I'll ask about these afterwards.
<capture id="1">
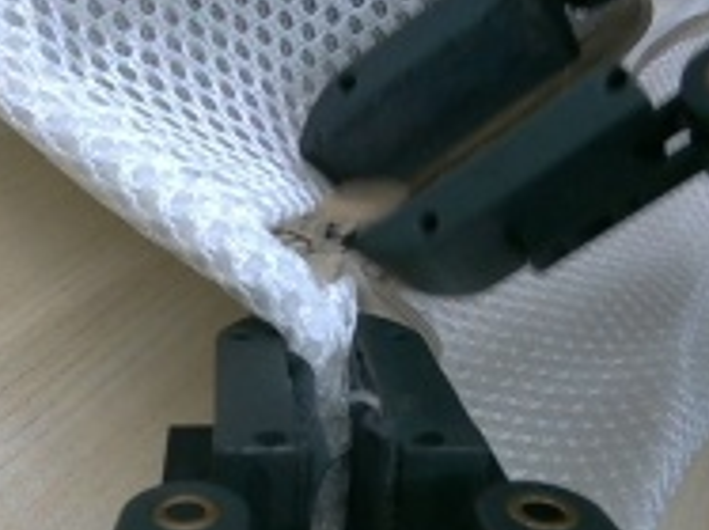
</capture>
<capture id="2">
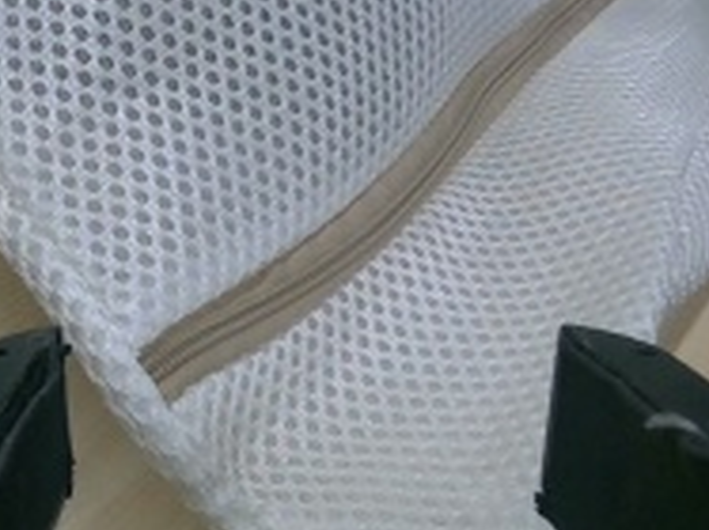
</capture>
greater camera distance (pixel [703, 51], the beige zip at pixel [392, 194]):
pixel [703, 51]
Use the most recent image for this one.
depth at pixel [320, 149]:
0.207 meters
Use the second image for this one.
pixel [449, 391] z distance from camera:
0.192 meters
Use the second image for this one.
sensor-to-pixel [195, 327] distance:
0.176 meters
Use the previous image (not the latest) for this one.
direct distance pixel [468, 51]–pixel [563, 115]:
0.014 meters
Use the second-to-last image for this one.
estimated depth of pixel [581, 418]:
0.173 meters
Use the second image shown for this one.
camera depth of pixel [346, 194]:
0.211 meters
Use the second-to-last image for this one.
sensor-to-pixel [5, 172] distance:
0.148 meters
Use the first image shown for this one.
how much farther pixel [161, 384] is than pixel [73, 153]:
0.046 meters
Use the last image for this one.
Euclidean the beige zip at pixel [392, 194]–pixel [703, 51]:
0.149 meters
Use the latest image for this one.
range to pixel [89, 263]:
0.168 meters
